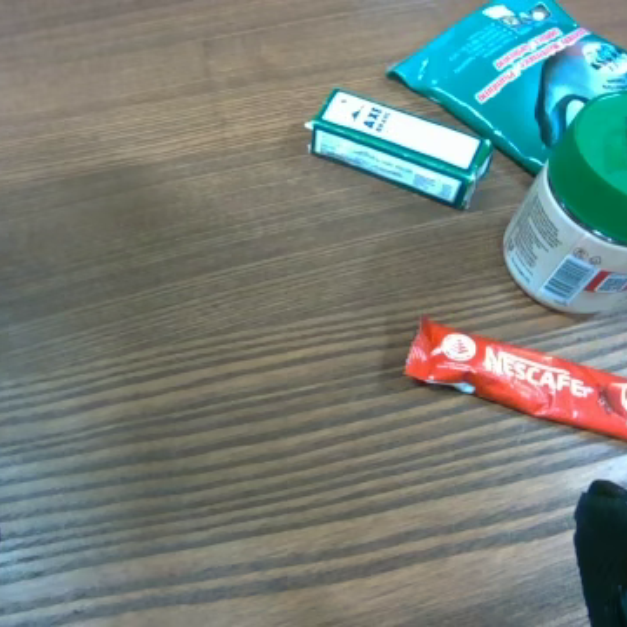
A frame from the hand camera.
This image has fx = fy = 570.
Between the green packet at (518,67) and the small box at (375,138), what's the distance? 0.121 m.
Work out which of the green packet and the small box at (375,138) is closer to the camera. The small box.
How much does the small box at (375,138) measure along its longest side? 0.093 m.
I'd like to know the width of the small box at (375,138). 0.036 m.
